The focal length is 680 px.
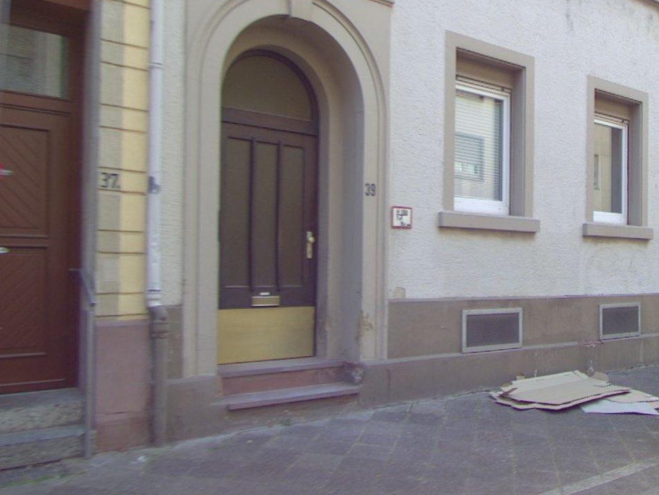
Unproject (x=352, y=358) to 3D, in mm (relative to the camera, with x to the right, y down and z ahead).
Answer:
(220, 977, 6296)

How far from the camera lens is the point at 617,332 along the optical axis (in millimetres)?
8072

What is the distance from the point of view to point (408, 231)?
651cm

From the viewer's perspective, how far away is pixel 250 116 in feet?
20.4

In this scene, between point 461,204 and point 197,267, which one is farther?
point 461,204

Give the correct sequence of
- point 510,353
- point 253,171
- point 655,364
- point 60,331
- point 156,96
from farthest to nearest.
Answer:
1. point 655,364
2. point 510,353
3. point 253,171
4. point 60,331
5. point 156,96

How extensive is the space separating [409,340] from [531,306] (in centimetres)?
176

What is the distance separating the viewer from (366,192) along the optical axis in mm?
6239

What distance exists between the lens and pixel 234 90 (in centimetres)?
618

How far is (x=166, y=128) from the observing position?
5.35 meters

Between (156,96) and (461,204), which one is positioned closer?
(156,96)

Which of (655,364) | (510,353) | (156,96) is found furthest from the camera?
(655,364)

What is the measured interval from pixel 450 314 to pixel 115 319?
10.3ft

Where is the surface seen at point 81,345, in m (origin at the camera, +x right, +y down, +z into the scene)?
(-1.80, 0.70, 5.42)

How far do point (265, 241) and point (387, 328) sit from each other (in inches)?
53.1

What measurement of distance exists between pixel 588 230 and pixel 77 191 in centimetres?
550

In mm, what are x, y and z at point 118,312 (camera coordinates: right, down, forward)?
(-1461, 444, 5146)

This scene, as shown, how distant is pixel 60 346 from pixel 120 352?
724 millimetres

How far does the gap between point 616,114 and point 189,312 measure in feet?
20.1

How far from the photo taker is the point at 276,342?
6.36m

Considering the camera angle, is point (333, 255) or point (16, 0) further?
point (333, 255)

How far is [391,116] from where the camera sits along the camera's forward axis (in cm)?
640

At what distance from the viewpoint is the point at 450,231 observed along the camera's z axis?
6783 mm
